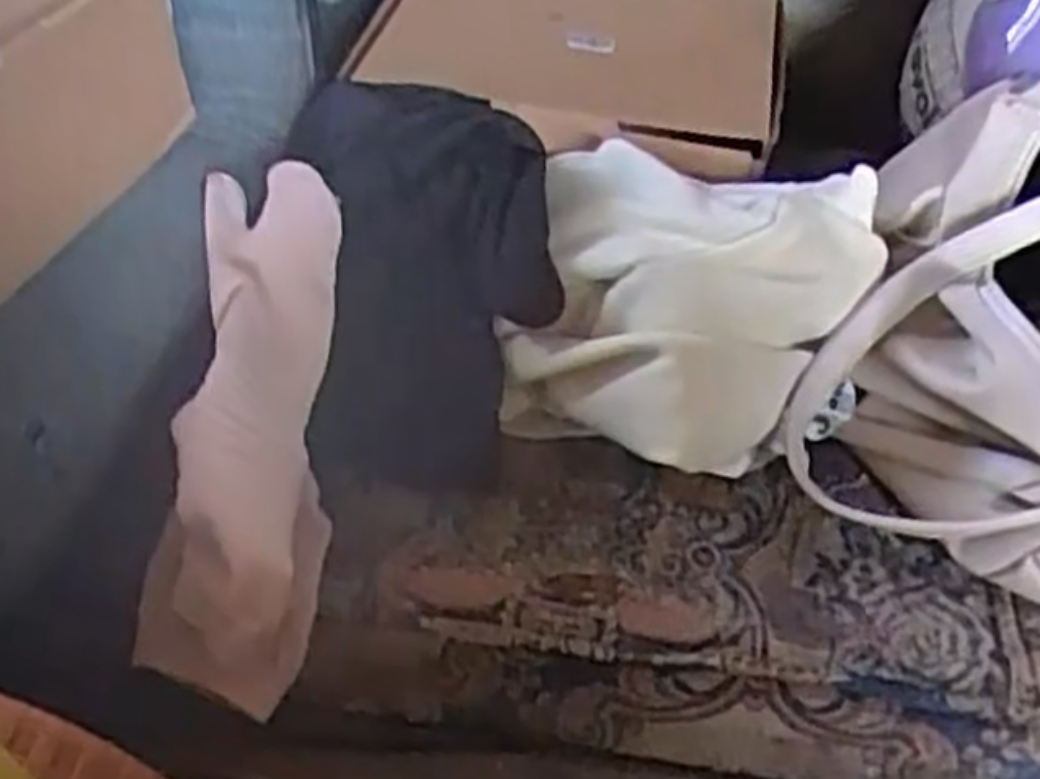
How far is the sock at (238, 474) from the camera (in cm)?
61.9
